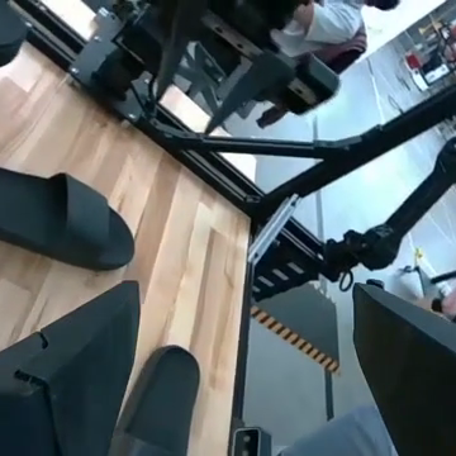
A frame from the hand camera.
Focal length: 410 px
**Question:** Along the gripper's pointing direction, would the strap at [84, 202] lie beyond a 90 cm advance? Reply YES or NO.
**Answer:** NO

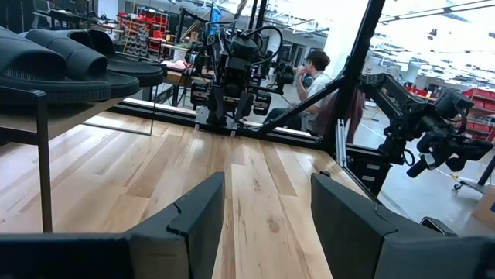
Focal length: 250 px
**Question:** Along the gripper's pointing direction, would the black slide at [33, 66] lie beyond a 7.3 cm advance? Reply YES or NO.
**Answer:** YES

